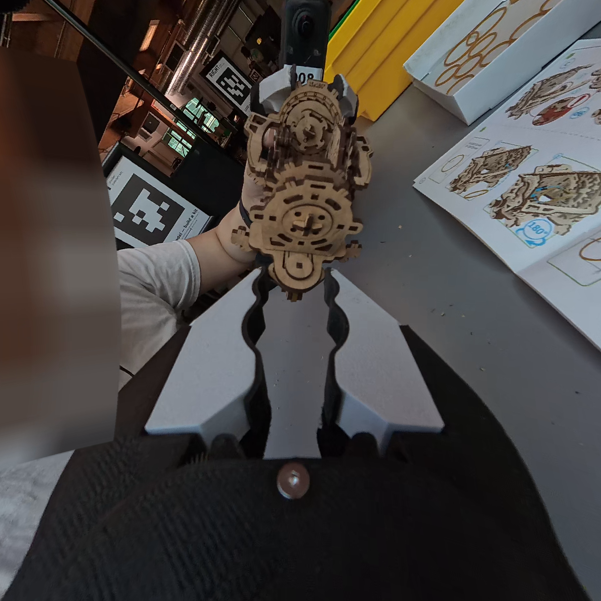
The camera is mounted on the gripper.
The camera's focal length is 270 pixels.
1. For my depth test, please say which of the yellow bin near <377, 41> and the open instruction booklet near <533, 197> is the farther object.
The yellow bin.
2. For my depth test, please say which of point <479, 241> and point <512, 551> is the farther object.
Point <479, 241>.
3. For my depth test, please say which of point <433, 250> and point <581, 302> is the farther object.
Point <433, 250>.
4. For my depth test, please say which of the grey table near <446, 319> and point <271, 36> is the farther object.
Point <271, 36>.
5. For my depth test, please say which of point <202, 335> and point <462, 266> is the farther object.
Point <462, 266>.
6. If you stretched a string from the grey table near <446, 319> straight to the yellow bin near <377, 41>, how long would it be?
39 centimetres.
